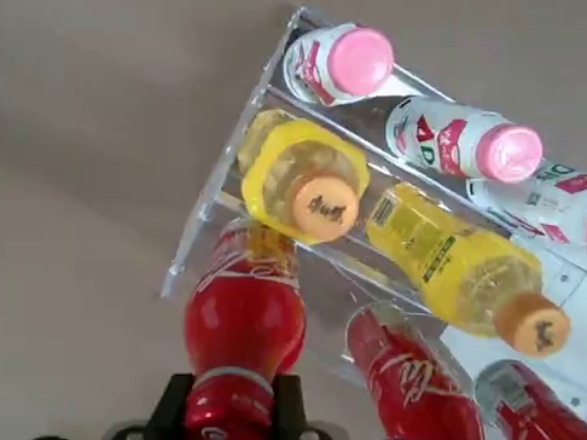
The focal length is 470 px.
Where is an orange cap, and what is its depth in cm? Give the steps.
Position in the image: (532, 324)
Edge pixels: (513, 346), (554, 305)
Apparent span = sqrt((554 - 513)^2 + (346 - 305)^2) = 58 px
True span ≈ 2.8 cm
Depth = focal length * true span / apparent span = 470 * 2.8 / 58 = 22.7 cm
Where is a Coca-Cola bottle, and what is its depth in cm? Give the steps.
Position in the image: (244, 316)
Edge pixels: (189, 352), (297, 355)
Apparent span = sqrt((297 - 189)^2 + (355 - 352)^2) = 108 px
True span ≈ 4.0 cm
Depth = focal length * true span / apparent span = 470 * 4.0 / 108 = 17.4 cm
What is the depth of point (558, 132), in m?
0.506
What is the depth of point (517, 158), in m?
0.317
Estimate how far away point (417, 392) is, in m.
0.264
